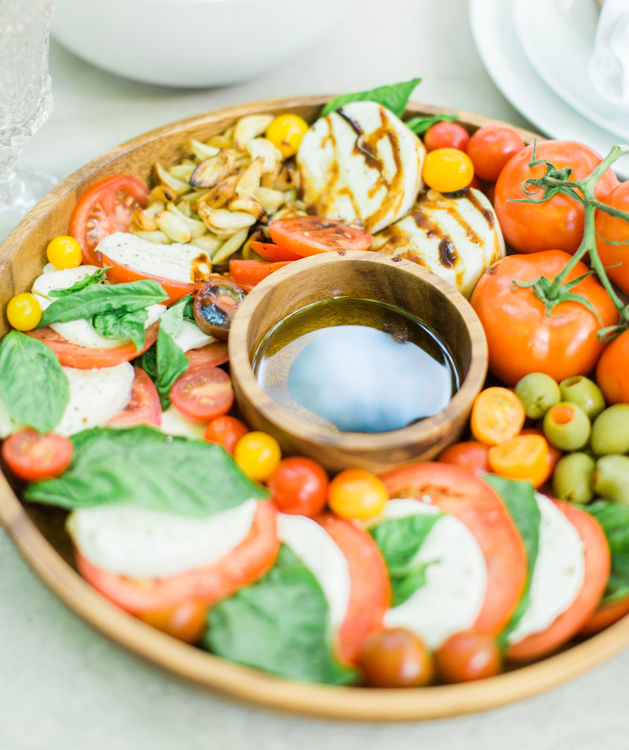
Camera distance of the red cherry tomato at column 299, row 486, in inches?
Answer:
Approximately 14.1in.
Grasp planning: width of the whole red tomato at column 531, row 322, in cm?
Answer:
About 6.5cm.
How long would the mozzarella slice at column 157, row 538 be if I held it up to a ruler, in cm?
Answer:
close to 6.4cm
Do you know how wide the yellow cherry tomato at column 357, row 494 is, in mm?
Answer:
Probably around 24mm.
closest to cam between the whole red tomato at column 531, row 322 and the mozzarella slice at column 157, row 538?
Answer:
It's the mozzarella slice.
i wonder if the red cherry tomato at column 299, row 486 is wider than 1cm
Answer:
yes
